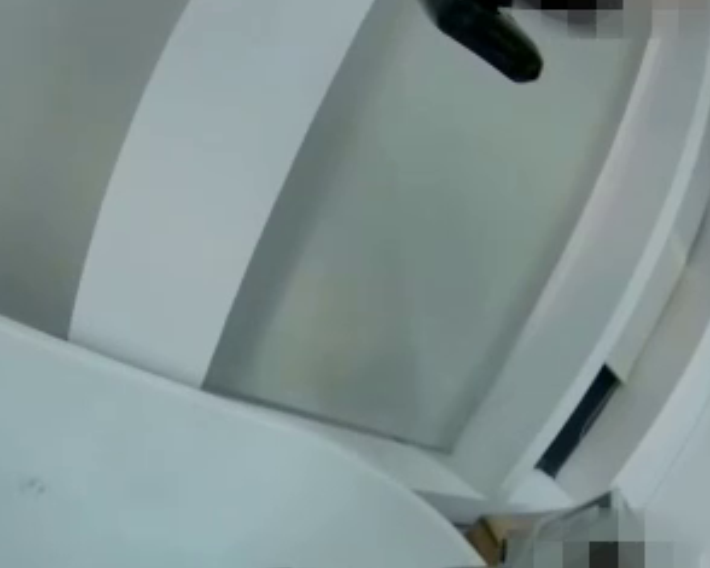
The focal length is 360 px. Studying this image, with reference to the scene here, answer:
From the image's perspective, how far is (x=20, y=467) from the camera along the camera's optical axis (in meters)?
0.316

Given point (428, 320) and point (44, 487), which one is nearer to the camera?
point (44, 487)

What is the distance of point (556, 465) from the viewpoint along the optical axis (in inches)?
62.09

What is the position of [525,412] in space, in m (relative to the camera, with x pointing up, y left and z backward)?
(-0.341, -0.501, -0.979)

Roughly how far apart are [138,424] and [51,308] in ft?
0.954

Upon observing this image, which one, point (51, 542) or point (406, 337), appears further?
point (406, 337)

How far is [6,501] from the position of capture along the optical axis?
296 millimetres

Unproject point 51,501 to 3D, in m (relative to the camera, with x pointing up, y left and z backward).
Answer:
(-0.283, 0.425, -0.335)

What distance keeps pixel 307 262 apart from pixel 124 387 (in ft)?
1.370

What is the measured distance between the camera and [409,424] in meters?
0.962

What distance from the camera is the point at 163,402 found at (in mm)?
423

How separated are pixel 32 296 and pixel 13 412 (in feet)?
0.788

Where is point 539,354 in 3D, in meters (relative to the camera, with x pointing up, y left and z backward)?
(-0.179, -0.542, -1.024)

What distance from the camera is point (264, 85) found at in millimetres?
457

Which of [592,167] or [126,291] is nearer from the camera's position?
[126,291]

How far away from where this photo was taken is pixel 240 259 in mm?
492

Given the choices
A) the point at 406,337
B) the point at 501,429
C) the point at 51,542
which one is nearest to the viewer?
the point at 51,542

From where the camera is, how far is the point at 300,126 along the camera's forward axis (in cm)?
49.1

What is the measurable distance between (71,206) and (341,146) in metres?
0.479

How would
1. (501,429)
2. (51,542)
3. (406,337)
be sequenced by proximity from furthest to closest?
1. (501,429)
2. (406,337)
3. (51,542)

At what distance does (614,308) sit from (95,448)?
120.3 centimetres

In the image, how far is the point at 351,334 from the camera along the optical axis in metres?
0.802

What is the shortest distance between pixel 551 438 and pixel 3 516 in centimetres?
128.8
